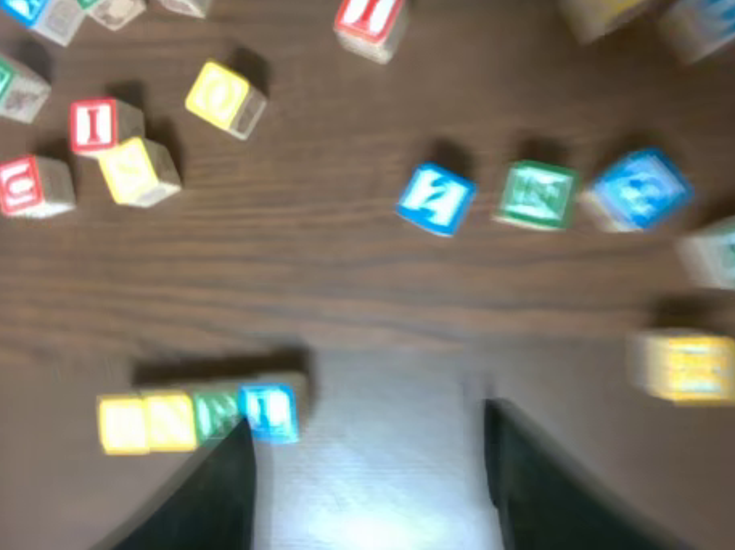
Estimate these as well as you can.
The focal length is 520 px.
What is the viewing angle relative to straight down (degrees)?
10
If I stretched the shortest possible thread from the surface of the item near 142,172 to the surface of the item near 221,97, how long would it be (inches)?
1
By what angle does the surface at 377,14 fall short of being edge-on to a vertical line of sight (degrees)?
89
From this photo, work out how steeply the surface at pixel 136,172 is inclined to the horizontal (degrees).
2
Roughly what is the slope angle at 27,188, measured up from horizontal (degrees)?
2
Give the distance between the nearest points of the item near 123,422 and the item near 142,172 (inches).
4
